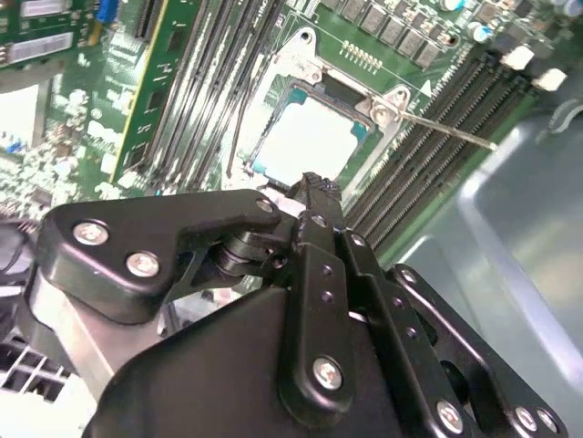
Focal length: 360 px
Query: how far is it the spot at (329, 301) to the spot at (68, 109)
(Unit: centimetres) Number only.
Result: 18.9
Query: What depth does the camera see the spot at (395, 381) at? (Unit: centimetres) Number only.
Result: 7.4
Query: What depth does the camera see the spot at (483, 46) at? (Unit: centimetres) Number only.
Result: 16.7
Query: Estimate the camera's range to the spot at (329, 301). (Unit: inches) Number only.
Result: 3.2
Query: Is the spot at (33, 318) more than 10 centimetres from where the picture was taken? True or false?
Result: false
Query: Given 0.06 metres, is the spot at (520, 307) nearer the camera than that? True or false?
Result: false
